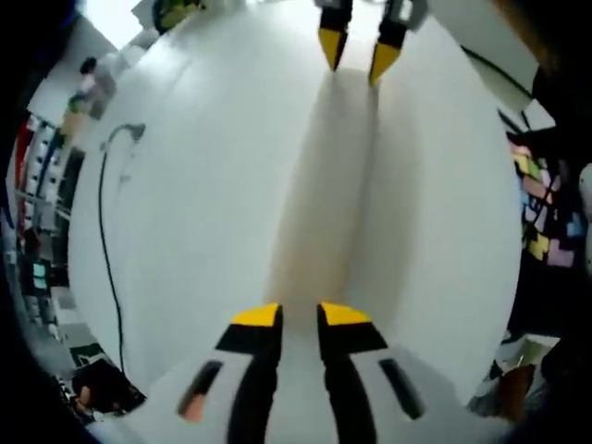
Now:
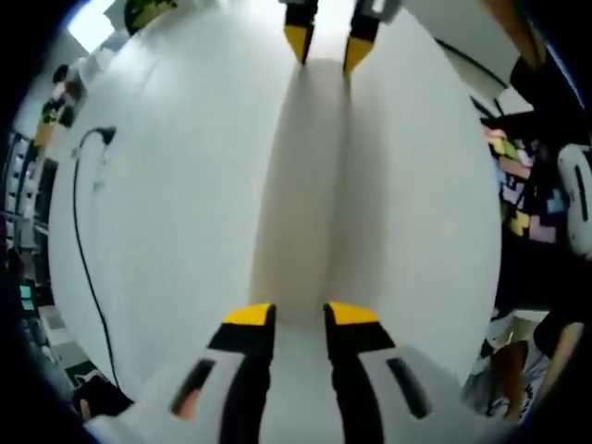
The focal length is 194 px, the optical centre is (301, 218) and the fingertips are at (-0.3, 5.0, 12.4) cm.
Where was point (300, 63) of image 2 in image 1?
[331, 69]
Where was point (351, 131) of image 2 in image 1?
[378, 141]
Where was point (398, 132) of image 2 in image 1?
[424, 144]
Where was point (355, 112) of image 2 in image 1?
[382, 121]
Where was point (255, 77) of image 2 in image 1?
[286, 82]
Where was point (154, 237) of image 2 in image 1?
[175, 233]
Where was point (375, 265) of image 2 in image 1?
[396, 276]
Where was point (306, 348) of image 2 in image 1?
[308, 349]
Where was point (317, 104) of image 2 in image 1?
[347, 112]
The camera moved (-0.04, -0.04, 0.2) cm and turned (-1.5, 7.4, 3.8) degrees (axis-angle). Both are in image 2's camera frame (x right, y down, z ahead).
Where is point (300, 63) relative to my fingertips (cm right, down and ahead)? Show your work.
Match in image 1: (331, 69)
Lens distortion: too large to triangulate
Estimated depth ≈ 13.9 cm
Right of the camera ≈ -0.1 cm
Down from the camera ≈ -14.6 cm
Offset = (right, down, depth) - fingertips = (-0.1, -14.6, 13.9) - (-0.3, 5.0, 12.4) = (0.2, -19.6, 1.5) cm
Between the fingers? no
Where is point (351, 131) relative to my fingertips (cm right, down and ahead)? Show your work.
Match in image 1: (378, 141)
Lens distortion: too large to triangulate
Estimated depth ≈ 16.2 cm
Right of the camera ≈ 4.6 cm
Down from the camera ≈ -8.0 cm
Offset = (right, down, depth) - fingertips = (4.6, -8.0, 16.2) - (-0.3, 5.0, 12.4) = (4.9, -13.0, 3.8) cm
Between the fingers? no
